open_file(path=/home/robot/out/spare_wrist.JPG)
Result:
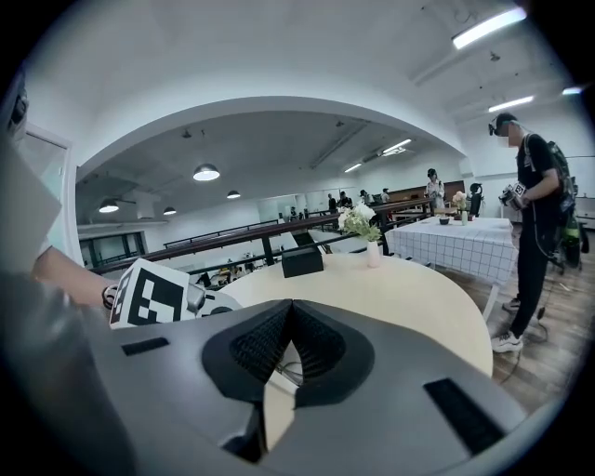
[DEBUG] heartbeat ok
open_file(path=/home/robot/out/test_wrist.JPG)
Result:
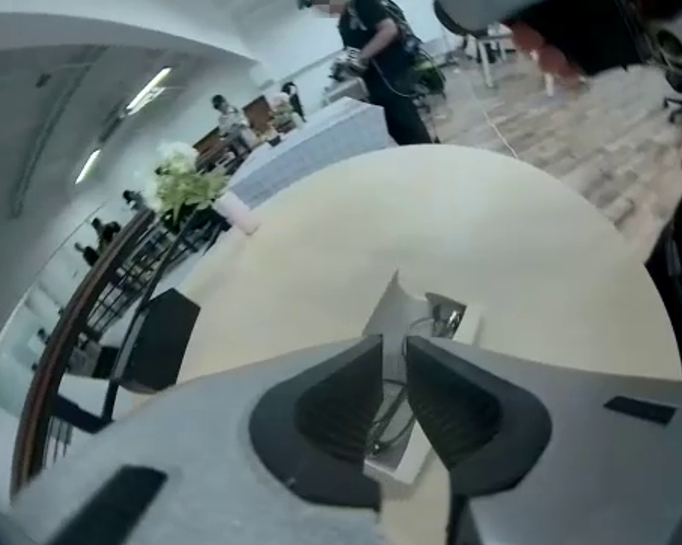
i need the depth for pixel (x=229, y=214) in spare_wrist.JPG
16.1 feet
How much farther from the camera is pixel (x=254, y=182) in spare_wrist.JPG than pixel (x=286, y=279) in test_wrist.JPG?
14.7 feet
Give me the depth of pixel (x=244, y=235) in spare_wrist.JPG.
3.3 feet
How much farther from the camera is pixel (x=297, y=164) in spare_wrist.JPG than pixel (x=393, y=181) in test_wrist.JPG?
15.1 feet
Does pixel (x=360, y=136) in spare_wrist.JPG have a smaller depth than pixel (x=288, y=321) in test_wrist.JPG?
no
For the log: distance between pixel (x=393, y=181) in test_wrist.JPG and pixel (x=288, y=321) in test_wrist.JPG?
1.1 feet
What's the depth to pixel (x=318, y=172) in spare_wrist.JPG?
17.2 feet
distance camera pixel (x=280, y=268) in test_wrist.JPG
1.4 feet
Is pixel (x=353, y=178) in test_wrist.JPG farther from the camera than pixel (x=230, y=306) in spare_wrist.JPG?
yes
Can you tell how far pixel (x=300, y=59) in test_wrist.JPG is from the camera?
11.3 feet
